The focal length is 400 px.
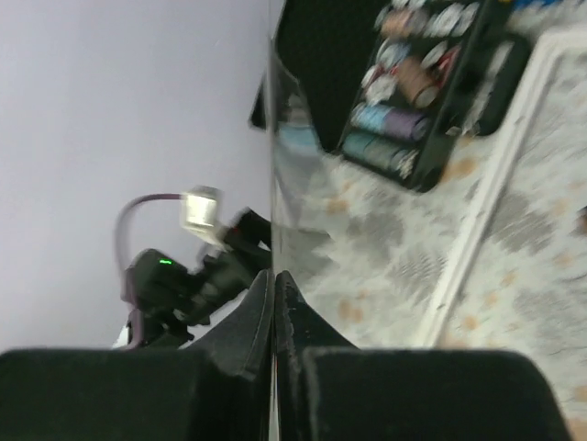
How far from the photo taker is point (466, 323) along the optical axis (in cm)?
51.8

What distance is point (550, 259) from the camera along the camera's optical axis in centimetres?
44.3

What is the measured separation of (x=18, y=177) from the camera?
73.6 cm

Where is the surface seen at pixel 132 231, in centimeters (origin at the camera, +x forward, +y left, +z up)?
(85.0, 35.2, -2.3)

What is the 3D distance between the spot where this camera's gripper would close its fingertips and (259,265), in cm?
29.3

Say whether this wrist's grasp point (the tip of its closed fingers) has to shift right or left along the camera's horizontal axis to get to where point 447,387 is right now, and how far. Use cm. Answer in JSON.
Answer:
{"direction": "right", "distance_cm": 1.9}

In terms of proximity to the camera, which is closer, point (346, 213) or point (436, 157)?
point (436, 157)

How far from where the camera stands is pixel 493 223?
0.511 m

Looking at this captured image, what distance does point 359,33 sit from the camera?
0.730 meters

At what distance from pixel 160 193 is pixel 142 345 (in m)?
0.443

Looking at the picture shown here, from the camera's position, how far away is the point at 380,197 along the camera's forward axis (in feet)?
2.332

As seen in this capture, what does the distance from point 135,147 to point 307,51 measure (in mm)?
398

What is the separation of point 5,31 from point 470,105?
0.778 meters

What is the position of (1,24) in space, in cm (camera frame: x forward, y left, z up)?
(66.9, 51.1, 34.2)

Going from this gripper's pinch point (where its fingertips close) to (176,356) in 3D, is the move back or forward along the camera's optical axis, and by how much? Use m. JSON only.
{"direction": "back", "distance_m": 0.117}

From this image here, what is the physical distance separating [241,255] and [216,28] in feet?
1.939

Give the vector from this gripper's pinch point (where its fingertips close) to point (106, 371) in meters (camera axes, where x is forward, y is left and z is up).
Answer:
(-0.118, 0.008, 0.008)

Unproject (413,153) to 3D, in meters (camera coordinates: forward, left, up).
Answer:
(0.581, -0.172, 0.096)

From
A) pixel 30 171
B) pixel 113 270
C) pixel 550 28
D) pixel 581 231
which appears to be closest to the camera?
pixel 581 231

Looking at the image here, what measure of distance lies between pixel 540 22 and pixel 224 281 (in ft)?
1.661

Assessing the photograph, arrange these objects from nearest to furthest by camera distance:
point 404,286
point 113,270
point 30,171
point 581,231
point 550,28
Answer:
point 581,231, point 550,28, point 404,286, point 30,171, point 113,270

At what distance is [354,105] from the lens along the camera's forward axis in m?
0.728

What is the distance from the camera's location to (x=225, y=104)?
865 millimetres

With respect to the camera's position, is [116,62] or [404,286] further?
[116,62]

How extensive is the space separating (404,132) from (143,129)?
525 millimetres

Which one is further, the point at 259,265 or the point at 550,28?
the point at 550,28

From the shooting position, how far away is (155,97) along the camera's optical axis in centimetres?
80.3
